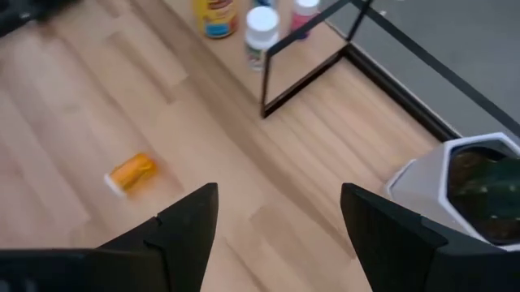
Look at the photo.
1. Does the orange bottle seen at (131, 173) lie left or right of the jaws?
Left
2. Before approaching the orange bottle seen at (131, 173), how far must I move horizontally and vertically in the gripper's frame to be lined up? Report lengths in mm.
202 millimetres to the left, then 122 millimetres down
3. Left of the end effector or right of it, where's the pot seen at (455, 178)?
Right
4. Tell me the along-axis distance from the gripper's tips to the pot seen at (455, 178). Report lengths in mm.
194 millimetres
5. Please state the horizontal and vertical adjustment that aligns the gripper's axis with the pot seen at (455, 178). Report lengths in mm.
234 millimetres to the right, then 94 millimetres down
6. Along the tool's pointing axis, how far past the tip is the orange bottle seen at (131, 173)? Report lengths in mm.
263 millimetres
